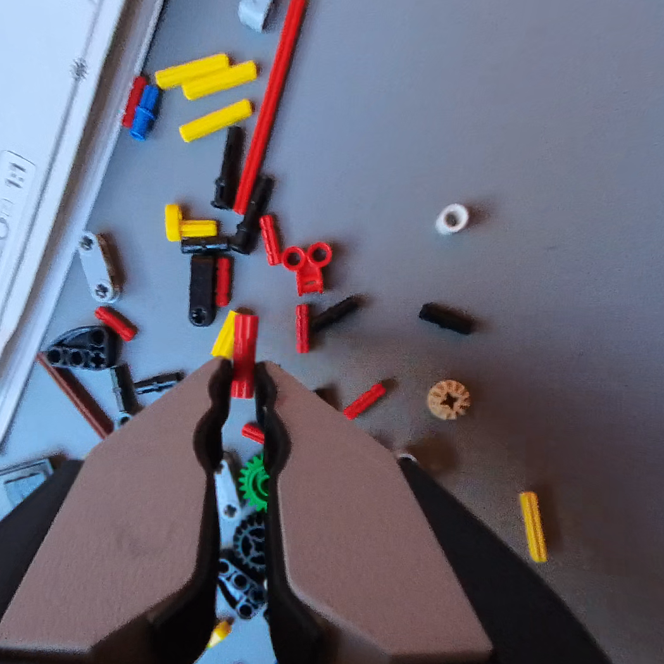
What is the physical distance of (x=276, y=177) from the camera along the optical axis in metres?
0.173

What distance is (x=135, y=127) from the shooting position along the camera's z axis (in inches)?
6.54

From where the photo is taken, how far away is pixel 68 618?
57mm

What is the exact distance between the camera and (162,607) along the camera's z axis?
60 millimetres

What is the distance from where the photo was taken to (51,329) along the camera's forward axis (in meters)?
0.172

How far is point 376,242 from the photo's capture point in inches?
6.87

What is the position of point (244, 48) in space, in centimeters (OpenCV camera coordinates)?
(-3.1, -8.6, 17.2)

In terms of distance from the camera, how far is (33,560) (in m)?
0.064

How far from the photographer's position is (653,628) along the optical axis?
0.580 feet

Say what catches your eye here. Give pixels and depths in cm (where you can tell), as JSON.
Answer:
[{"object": "tan gear", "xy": [448, 399], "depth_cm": 17.2}, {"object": "green gear", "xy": [252, 482]}, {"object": "long red axle", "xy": [273, 101], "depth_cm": 16.8}, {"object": "short red pin", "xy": [244, 341], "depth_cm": 14.5}, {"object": "grey table", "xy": [592, 68], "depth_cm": 17.5}]
